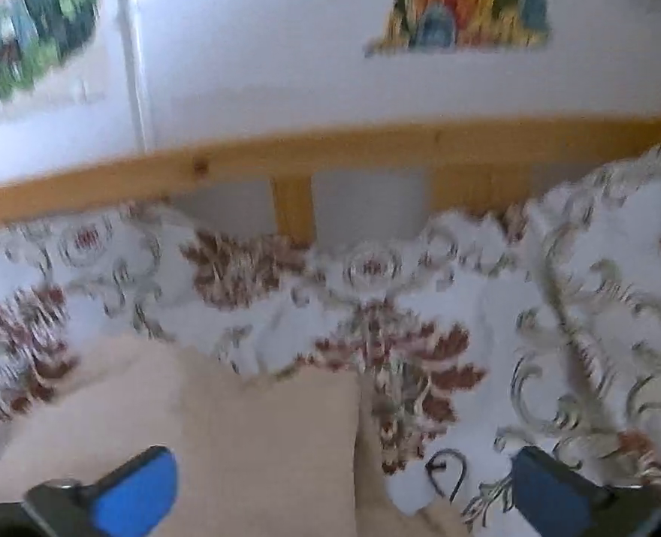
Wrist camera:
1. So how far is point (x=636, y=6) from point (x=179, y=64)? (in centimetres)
~60.3 centimetres
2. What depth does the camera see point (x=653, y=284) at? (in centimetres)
~39.3 centimetres
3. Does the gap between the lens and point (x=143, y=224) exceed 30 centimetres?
Yes
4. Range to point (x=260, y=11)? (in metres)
~0.655 metres
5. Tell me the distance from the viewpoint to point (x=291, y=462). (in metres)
~0.309 metres
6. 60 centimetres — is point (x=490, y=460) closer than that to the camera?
Yes
